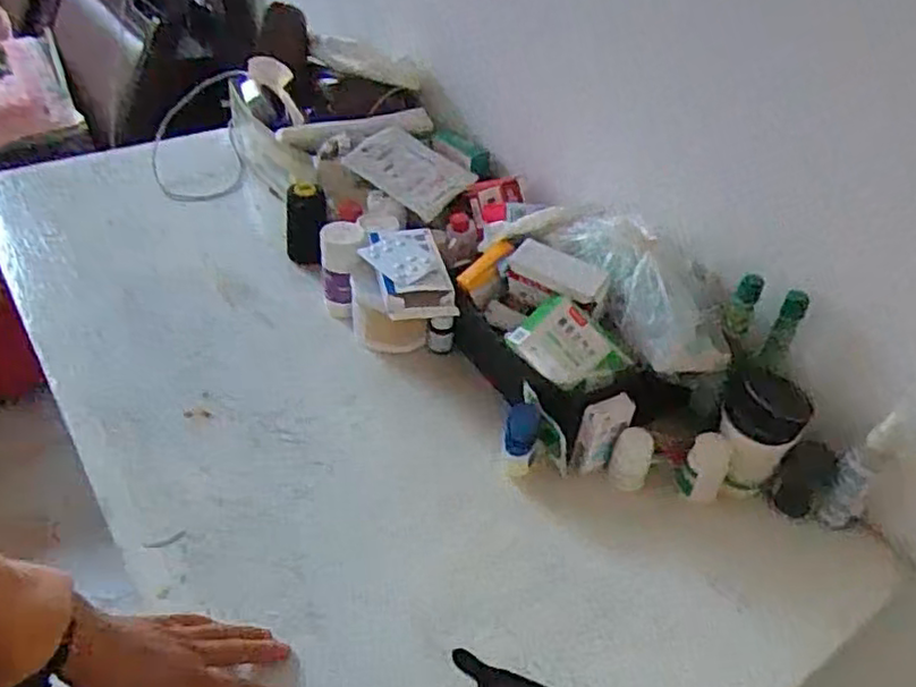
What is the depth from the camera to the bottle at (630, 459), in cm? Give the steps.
Edge pixels: (642, 427), (622, 490)
Actual size across the line of sight: about 6.5 cm
Apparent size = sqrt((642 - 622)^2 + (490 - 427)^2) = 66 px
Focal length: about 740 px
Distance from the camera = focal length * actual size / apparent size = 740 * 6.5 / 66 = 72.9 cm
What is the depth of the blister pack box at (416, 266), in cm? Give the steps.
Edge pixels: (389, 231), (427, 320)
Actual size across the line of sight: about 10.9 cm
Apparent size = sqrt((427 - 389)^2 + (320 - 231)^2) = 97 px
Distance from the camera = focal length * actual size / apparent size = 740 * 10.9 / 97 = 83.2 cm
